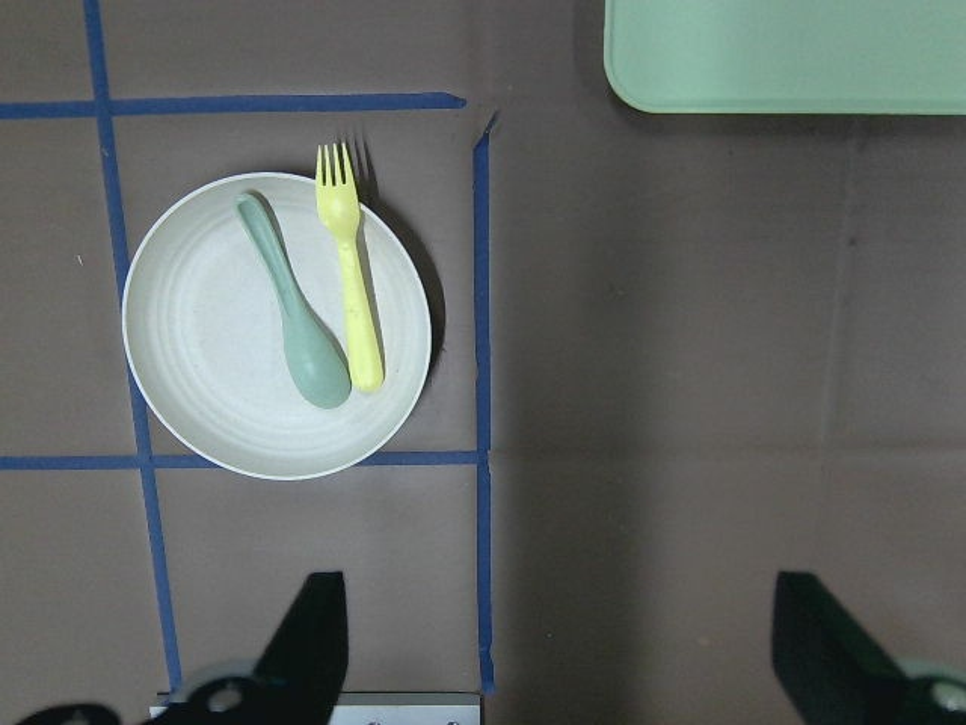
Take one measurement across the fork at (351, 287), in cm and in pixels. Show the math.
Actual size: about 16.5 cm
Endpoints: (327, 145), (369, 392)
Apparent size = sqrt((369 - 327)^2 + (392 - 145)^2) = 251 px
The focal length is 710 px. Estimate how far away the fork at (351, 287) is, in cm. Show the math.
Depth = focal length * actual size / apparent size = 710 * 16.5 / 251 = 46.7 cm
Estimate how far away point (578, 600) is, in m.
0.529
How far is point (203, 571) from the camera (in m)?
0.524
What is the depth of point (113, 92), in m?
0.449
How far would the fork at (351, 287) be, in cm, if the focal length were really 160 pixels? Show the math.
Depth = focal length * actual size / apparent size = 160 * 16.5 / 251 = 10.5 cm
